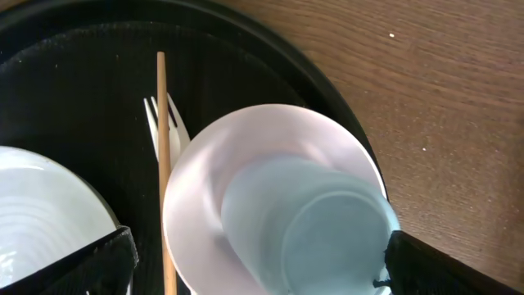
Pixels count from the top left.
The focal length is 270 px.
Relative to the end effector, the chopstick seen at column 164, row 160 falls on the left.
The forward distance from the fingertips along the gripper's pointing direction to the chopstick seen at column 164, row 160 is 8 centimetres.
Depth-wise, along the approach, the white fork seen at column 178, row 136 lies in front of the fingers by 10 centimetres.
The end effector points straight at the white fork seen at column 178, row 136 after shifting 6 centimetres left and 0 centimetres up.
